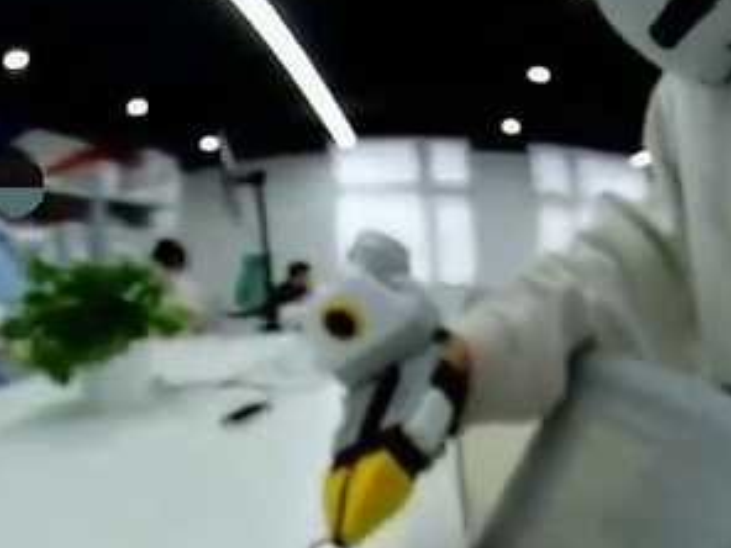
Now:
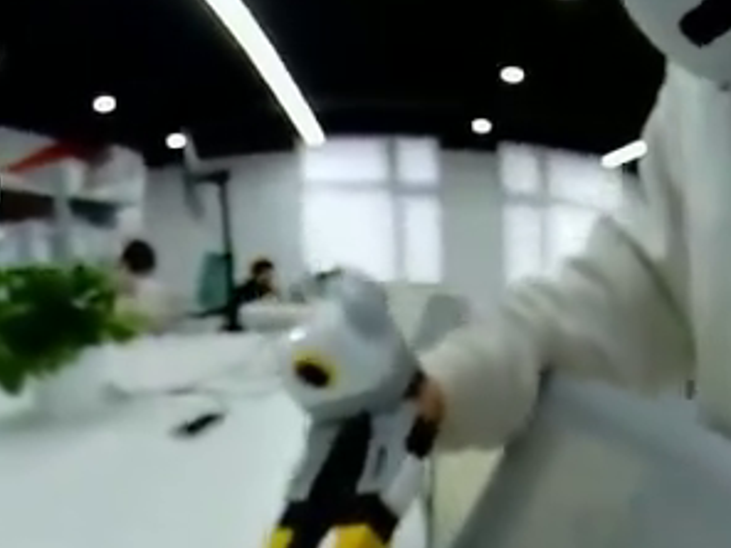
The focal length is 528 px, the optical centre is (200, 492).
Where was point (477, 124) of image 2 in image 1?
[507, 125]
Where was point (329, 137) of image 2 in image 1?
[361, 139]
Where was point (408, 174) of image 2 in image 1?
[440, 175]
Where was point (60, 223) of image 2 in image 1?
[97, 225]
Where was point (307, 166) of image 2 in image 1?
[340, 168]
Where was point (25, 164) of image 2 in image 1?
[62, 166]
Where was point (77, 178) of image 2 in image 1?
[113, 181]
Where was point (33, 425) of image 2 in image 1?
[80, 415]
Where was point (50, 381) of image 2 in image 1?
[98, 372]
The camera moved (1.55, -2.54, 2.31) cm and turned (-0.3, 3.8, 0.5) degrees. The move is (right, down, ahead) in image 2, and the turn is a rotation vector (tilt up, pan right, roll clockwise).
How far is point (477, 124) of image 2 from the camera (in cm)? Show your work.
Match in image 1: (507, 125)
Lens distortion: too large to triangulate
Depth ≈ 352.9 cm
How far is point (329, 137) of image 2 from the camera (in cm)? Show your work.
Match in image 1: (361, 139)
Lens distortion: too large to triangulate
Depth ≈ 420.3 cm
